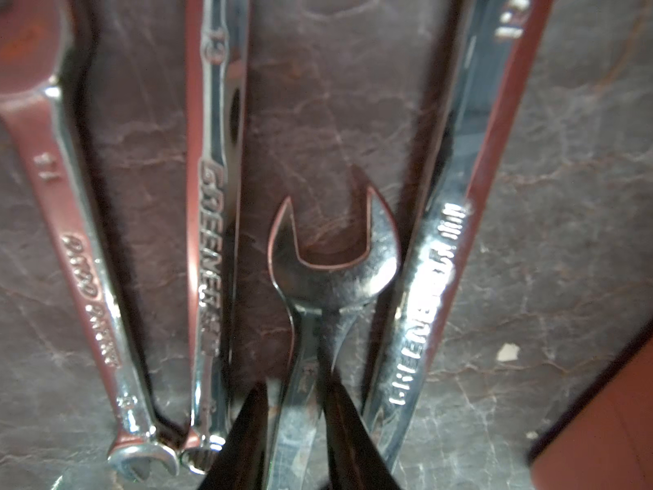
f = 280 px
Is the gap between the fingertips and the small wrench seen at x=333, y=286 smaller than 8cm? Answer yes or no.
Yes.
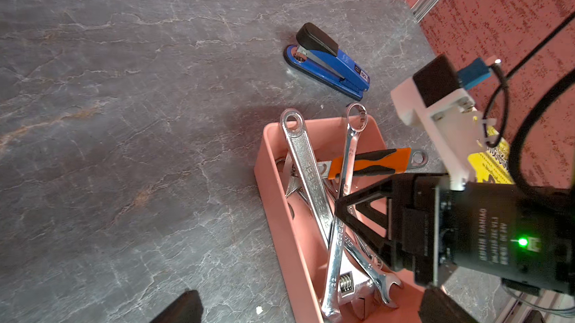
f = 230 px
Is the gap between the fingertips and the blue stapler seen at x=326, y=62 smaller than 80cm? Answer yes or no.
Yes.
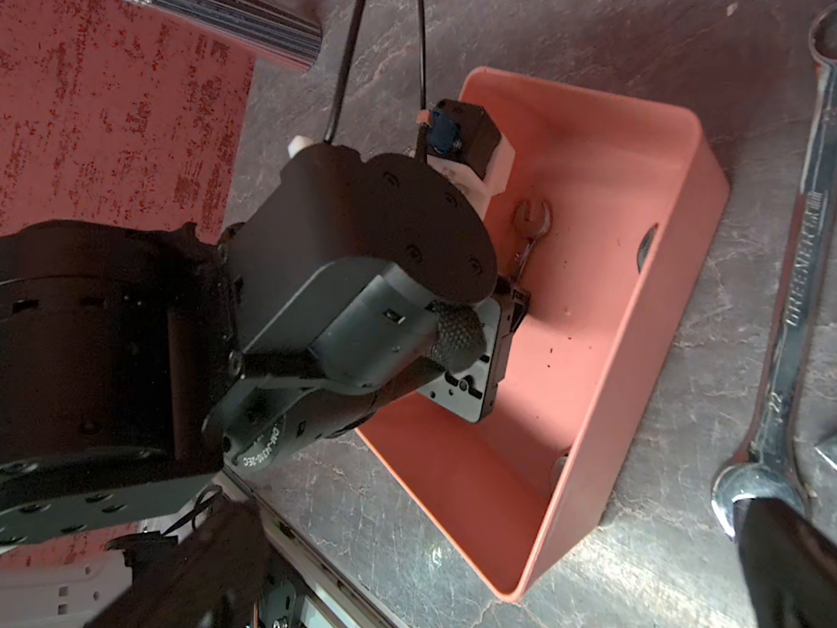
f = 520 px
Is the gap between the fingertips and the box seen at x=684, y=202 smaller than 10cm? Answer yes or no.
No.
